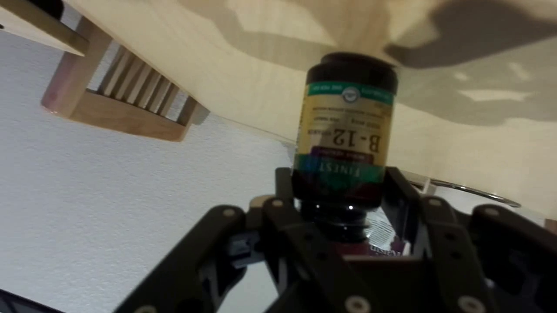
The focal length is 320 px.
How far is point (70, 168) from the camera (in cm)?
87.8
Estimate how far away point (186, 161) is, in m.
0.91
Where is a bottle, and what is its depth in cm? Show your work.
Pixel: (350, 81)
Edges: (297, 140), (386, 153)
Apparent span = √((386 - 297)² + (153 - 140)²) = 90 px
True span ≈ 4.3 cm
Depth = focal length × true span / apparent span = 320 × 4.3 / 90 = 15.3 cm
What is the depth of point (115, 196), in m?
0.91
